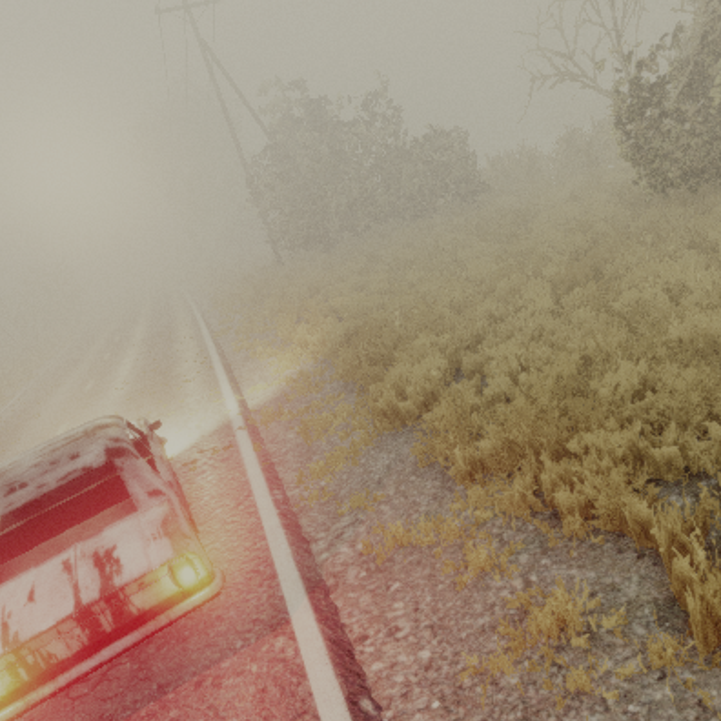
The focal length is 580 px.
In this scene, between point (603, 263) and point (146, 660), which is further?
point (603, 263)

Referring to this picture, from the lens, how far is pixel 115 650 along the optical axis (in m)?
3.70

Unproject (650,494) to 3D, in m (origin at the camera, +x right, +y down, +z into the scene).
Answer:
(2.00, 0.93, 3.86)

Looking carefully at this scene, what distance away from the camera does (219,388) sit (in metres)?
11.7

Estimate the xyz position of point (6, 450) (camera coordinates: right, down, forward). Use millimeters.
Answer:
(-7948, 2084, 13301)

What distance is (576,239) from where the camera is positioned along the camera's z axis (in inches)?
426

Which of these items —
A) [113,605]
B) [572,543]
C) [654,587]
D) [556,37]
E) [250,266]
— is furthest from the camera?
[556,37]

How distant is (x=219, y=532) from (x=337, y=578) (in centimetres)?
174

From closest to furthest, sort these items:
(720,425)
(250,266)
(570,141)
(720,425)
(570,141)
(250,266)

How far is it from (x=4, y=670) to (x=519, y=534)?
11.8 ft

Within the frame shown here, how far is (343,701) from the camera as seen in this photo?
3.36 metres

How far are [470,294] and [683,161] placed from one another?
14.4 ft

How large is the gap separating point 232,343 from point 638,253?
10.5 meters

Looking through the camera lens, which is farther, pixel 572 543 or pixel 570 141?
pixel 570 141

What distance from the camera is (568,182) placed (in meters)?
19.0

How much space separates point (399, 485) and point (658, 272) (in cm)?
471

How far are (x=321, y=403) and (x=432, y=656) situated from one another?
18.2 ft

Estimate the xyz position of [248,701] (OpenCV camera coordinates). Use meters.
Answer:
(-0.72, 2.20, 3.59)

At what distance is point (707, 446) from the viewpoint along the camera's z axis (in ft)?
14.2

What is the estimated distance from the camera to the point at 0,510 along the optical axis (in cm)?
452

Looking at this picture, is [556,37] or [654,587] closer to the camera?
[654,587]

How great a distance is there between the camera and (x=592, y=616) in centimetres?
343
